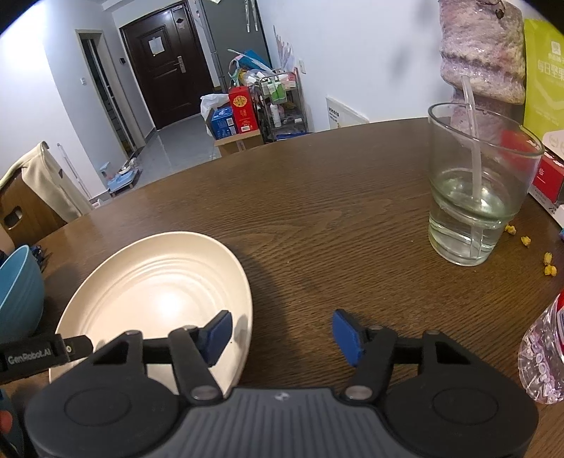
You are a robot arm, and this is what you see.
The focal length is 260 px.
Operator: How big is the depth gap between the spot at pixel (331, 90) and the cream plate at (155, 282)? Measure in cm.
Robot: 82.1 cm.
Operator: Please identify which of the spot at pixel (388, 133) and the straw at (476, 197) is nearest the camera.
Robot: The straw at (476, 197).
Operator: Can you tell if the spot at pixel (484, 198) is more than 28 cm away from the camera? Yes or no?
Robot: No.
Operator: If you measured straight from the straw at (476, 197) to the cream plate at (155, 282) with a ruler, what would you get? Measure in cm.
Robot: 24.9 cm.
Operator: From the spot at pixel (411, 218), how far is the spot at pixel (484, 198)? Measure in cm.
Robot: 9.1 cm.
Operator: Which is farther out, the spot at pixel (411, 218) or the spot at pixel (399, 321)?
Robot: The spot at pixel (411, 218).
